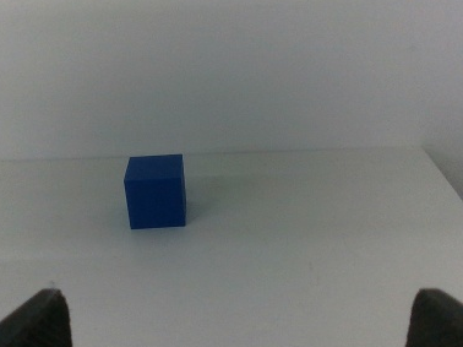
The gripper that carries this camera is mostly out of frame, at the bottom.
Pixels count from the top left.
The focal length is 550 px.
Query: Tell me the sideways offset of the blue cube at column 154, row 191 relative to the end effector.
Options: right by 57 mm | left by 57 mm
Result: left by 57 mm
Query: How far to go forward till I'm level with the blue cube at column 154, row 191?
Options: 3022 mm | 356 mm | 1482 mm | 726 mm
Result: 356 mm
